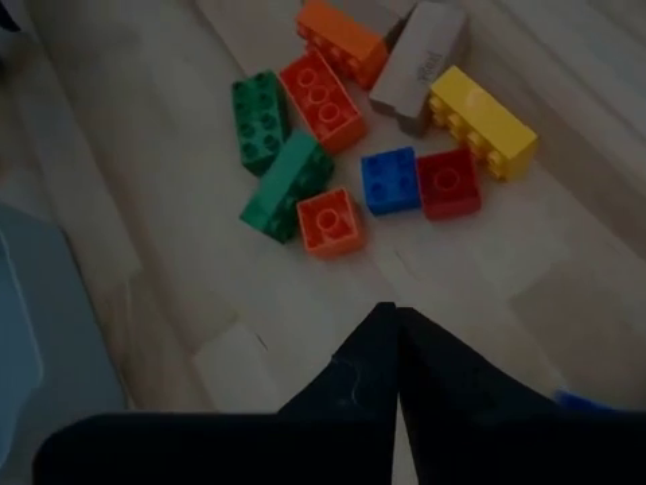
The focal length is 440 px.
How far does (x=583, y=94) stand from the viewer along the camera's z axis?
0.804 ft

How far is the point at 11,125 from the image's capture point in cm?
41.3

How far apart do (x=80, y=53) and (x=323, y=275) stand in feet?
1.04

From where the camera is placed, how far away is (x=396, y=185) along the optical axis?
0.25 meters

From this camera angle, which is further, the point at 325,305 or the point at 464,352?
the point at 325,305

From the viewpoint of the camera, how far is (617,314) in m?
0.21

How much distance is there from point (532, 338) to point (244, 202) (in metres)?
0.20

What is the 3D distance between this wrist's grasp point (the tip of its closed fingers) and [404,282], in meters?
0.15

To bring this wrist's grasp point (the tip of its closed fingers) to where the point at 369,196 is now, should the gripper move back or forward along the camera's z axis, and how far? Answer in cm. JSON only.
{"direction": "forward", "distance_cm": 14.6}

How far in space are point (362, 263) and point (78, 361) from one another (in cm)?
18.8

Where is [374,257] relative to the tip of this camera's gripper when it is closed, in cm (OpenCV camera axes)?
(1.3, -1.0, 15.8)

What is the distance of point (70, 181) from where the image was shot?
0.37 m

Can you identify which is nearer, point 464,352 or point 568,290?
point 464,352

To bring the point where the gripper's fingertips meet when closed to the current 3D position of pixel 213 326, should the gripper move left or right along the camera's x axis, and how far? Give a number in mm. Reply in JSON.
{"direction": "left", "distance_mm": 91}

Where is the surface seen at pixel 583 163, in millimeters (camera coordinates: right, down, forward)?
(148, -45, 236)

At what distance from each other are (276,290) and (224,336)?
46 millimetres

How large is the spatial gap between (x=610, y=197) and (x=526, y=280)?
65mm

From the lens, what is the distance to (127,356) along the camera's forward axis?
309 millimetres

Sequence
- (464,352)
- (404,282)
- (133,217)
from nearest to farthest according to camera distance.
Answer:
(464,352) < (404,282) < (133,217)

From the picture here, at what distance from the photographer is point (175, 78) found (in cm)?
35.8

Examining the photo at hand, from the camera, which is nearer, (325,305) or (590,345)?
(590,345)

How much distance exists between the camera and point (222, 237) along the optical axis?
30.6 centimetres

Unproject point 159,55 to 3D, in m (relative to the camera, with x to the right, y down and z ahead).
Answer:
(-0.134, -0.154, 0.371)

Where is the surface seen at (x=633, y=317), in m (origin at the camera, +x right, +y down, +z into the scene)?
(0.159, 0.038, 0.210)

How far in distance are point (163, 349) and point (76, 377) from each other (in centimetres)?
5.1

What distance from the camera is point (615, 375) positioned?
20.6 cm

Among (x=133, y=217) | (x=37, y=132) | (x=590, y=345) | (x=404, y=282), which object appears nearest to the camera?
(x=590, y=345)
